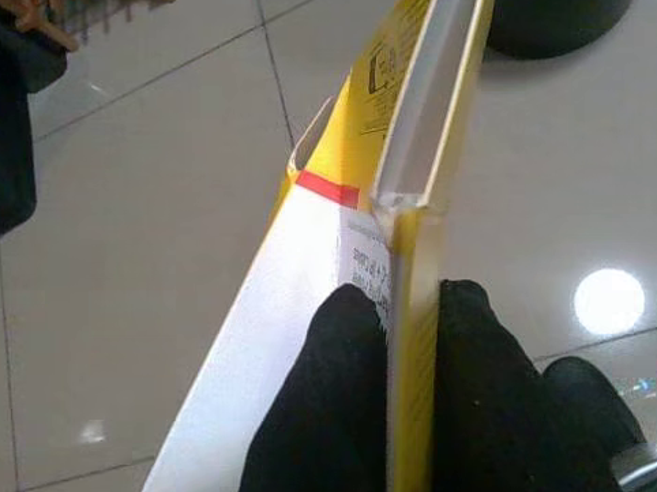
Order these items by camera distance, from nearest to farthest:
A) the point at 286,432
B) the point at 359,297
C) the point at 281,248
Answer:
the point at 286,432
the point at 359,297
the point at 281,248

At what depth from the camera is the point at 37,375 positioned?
2.798 feet

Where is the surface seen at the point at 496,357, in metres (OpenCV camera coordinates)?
(0.021, 0.014, 0.066)

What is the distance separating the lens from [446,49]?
0.079 metres

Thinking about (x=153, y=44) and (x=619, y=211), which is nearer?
(x=619, y=211)

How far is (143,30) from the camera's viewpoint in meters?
0.913

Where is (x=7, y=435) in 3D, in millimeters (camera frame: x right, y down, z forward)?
(-494, 292, 852)

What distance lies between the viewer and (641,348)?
55.3 cm

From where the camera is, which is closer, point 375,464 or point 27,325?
point 375,464

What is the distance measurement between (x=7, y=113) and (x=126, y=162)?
21.7 cm

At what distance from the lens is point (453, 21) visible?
3.15 inches

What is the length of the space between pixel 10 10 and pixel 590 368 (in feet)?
3.026

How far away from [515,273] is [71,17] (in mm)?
860

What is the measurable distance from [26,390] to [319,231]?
0.879 m

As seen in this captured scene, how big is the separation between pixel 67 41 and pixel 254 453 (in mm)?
1044

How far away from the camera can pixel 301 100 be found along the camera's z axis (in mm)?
771

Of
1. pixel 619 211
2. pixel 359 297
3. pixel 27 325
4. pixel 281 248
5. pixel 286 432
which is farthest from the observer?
pixel 27 325

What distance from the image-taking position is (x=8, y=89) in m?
0.917

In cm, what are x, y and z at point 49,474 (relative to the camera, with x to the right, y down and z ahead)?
(-40.6, 33.4, 80.2)

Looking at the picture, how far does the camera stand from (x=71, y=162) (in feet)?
3.020

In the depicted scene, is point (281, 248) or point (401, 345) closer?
point (401, 345)

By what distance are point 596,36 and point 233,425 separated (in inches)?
26.31

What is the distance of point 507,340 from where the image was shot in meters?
0.070
